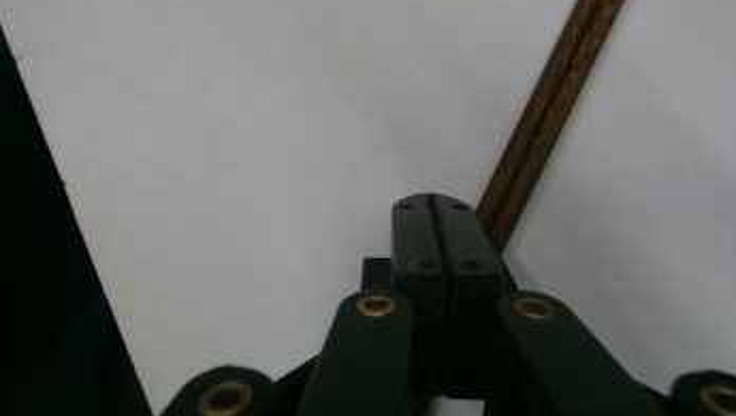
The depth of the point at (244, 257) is 11.9 cm.
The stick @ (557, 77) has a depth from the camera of 12.7 cm.
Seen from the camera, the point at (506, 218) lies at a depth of 11.6 cm.
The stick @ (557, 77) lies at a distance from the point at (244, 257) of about 9.8 cm.
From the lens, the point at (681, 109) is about 12.0 cm away.
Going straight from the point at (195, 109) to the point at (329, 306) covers 7.0 cm.
